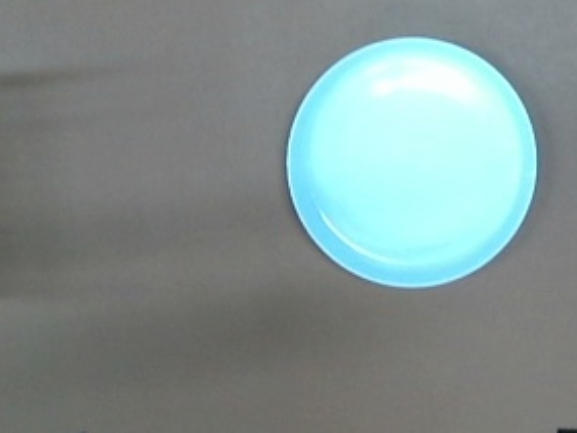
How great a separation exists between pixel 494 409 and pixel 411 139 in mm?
221

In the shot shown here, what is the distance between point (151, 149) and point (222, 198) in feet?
0.22

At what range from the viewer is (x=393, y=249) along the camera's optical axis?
0.60m

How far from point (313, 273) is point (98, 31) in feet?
0.81

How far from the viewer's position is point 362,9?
1.899 ft

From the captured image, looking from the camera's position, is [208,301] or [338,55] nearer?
[338,55]

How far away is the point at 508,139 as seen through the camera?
57.6 cm

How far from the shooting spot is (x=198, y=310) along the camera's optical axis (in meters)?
0.63

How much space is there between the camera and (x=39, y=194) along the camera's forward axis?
632 mm

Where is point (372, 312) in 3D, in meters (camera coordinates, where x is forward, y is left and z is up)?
(0.611, -0.066, -0.073)

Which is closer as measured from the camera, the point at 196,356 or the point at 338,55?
the point at 338,55

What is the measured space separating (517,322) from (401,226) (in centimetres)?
11.6

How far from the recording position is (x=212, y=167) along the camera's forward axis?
61.1 centimetres

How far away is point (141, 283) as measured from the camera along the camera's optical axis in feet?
2.07

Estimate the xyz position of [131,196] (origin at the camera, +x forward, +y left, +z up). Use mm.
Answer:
(622, 119, 17)

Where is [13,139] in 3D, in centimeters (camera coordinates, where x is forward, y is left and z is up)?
(62.8, 21.0, 6.1)

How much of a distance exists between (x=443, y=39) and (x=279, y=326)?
9.98 inches

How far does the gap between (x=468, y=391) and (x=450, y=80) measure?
0.24 meters

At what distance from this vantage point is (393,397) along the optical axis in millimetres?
619

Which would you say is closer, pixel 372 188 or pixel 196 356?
pixel 372 188

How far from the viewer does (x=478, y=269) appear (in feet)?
1.95
